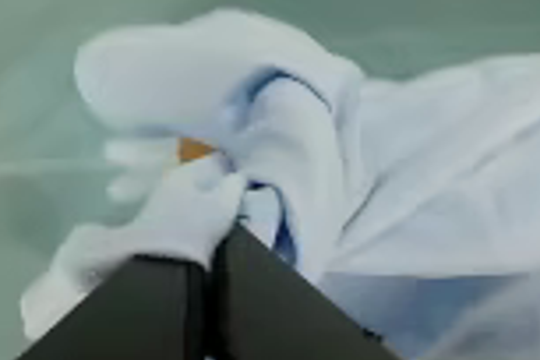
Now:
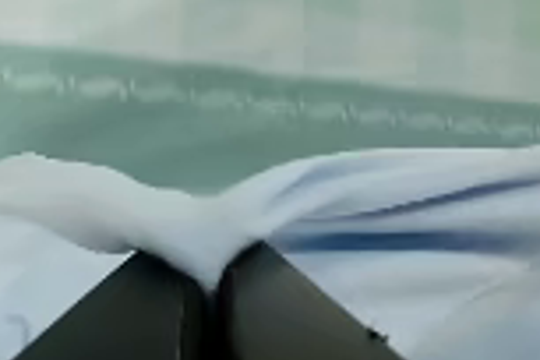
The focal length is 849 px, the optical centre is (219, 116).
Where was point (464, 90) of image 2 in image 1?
out of view
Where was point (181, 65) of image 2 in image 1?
out of view
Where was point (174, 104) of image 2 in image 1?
out of view
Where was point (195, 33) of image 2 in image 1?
out of view
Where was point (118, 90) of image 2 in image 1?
out of view
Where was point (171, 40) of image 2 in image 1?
out of view
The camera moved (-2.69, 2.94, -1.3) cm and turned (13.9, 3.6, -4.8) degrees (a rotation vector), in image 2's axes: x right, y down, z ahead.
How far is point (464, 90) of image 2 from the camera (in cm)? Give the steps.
Match in image 1: out of view, so can't triangulate
Depth by eye ~ 53.8 cm
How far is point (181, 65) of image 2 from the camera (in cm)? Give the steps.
Match in image 1: out of view, so can't triangulate
Depth by eye ~ 47.9 cm
